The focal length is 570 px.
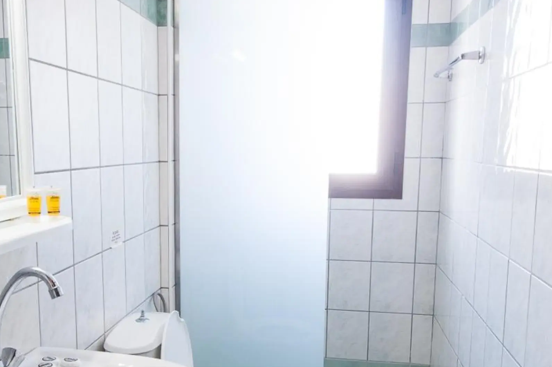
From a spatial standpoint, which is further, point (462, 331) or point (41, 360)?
point (462, 331)

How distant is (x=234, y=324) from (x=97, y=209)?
901mm

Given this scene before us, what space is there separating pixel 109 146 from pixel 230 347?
3.41 ft

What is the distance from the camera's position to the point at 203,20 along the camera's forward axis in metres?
2.32

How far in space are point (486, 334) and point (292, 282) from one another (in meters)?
0.73

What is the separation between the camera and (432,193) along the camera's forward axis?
9.81 feet

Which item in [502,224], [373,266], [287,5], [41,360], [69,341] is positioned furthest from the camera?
[373,266]

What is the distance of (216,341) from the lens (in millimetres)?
2381

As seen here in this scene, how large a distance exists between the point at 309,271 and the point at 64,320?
110 centimetres

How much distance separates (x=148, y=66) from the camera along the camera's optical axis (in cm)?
222

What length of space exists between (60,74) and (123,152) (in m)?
0.49

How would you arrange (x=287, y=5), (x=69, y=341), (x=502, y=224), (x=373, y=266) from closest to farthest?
(x=69, y=341), (x=502, y=224), (x=287, y=5), (x=373, y=266)

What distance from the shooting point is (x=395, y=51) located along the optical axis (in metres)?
3.00

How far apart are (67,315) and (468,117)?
1.75 meters

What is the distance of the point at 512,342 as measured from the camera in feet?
5.73

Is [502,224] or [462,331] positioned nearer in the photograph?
[502,224]

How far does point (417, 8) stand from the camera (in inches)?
117

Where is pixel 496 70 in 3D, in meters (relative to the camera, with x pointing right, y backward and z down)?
(0.73, -2.07, -0.37)

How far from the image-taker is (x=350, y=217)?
305 cm

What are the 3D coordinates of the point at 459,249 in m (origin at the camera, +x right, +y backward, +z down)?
(0.77, -2.52, 0.28)

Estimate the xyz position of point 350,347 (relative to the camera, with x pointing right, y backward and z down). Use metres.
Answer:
(0.39, -3.10, 0.89)

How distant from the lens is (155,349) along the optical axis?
72.3 inches

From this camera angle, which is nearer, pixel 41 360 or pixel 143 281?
pixel 41 360
